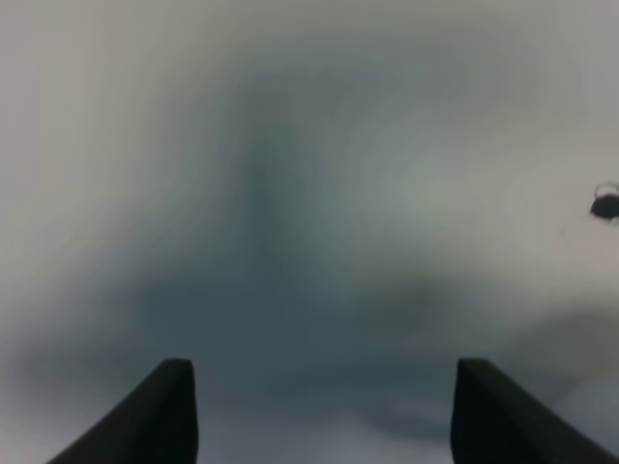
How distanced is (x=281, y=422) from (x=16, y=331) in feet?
0.279

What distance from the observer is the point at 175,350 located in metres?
0.182

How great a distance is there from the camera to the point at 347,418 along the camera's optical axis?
0.596ft

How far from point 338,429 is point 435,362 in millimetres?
37

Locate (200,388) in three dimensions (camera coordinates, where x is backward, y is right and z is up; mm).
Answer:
(-181, -33, -49)

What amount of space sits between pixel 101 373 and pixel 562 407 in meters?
0.142

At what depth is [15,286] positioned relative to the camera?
18.2 cm

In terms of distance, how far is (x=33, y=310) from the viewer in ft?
0.595

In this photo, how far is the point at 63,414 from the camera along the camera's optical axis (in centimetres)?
17.8

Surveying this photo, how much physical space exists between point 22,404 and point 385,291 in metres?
0.115

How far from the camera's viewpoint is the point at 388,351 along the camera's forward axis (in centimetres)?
18.4

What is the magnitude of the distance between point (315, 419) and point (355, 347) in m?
0.025

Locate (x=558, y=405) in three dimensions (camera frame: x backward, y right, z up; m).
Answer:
(-0.185, 0.078, -0.055)

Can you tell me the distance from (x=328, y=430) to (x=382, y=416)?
0.057 feet

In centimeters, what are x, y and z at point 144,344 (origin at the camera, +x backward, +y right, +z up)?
(-18.2, -5.0, -3.6)

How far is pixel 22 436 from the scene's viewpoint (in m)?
0.177

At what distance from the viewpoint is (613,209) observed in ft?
0.630

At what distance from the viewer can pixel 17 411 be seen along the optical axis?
17.8 cm
